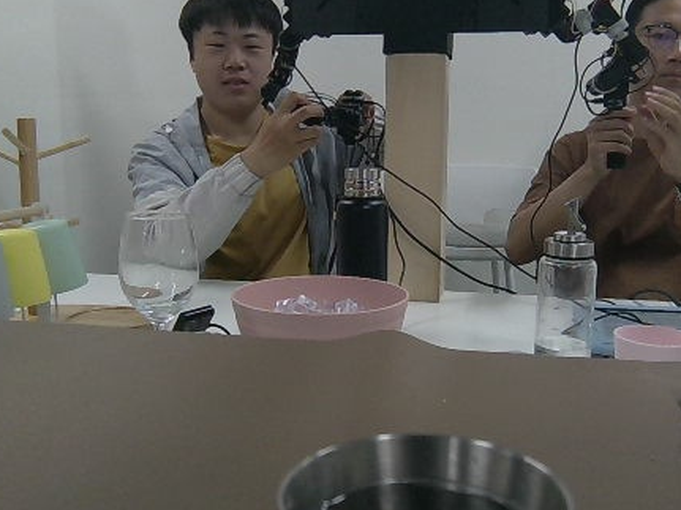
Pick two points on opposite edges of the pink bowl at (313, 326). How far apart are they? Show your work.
Real size ≈ 17.7 cm
Edges: (234, 307), (405, 307)
Size in the image = 405 - 234 = 171 px
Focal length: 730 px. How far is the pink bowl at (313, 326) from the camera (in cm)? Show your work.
Distance = focal length · real size / size in the image = 730 · 17.7 / 171 = 75.6 cm
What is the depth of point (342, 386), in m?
0.501
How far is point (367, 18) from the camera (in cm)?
114.7
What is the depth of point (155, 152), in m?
1.450
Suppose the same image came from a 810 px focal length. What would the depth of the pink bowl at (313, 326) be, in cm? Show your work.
Distance = focal length · real size / size in the image = 810 · 17.7 / 171 = 83.8 cm
